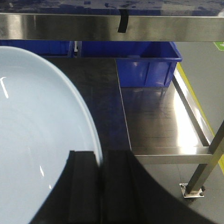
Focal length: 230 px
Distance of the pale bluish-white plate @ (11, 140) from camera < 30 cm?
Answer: Yes
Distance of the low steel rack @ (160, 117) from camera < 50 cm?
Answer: No
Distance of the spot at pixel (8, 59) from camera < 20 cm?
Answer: Yes
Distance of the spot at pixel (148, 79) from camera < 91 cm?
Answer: No
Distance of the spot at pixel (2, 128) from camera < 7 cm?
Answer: No
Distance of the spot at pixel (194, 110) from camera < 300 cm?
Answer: Yes
